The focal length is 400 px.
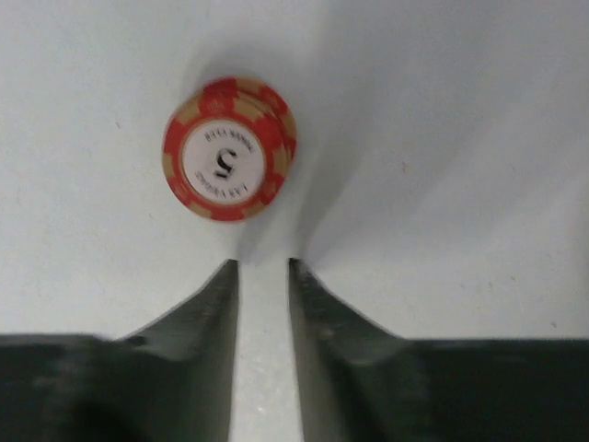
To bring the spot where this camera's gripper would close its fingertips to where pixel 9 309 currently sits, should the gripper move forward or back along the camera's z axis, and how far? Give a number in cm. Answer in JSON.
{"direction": "forward", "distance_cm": 2.4}

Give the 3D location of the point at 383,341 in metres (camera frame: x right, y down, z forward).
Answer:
(0.017, 0.023, 0.077)

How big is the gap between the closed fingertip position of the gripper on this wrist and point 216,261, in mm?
20

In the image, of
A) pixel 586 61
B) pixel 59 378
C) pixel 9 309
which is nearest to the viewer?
pixel 59 378

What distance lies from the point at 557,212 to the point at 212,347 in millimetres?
119

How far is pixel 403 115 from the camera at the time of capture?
12.9cm

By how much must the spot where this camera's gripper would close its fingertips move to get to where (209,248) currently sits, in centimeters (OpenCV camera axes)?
(-2.2, -0.7, 0.3)

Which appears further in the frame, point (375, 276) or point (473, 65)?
point (375, 276)

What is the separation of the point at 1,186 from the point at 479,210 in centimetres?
18.1

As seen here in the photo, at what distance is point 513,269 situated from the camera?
14.4 cm

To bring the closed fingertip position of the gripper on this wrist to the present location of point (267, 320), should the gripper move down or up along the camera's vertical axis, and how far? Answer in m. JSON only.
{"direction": "down", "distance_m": 0.023}

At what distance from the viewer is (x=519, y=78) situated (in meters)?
0.123

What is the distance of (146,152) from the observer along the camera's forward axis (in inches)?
5.52

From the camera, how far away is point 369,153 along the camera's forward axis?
5.28 inches

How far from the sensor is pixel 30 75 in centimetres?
13.4

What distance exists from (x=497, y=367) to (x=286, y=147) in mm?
99

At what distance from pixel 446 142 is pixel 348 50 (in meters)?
0.043

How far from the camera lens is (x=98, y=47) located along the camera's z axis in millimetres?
129

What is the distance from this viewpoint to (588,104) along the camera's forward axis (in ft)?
0.406

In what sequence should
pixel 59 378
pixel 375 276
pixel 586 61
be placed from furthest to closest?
pixel 375 276 → pixel 586 61 → pixel 59 378

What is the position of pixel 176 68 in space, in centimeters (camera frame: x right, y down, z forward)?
(-4.0, -5.1, 12.9)

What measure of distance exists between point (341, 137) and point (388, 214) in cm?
3.1

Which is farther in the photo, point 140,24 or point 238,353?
point 238,353

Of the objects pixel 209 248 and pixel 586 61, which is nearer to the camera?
pixel 586 61

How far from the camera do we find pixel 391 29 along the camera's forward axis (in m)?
0.120

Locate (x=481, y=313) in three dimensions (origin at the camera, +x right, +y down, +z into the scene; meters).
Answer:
(0.069, 0.034, 0.151)
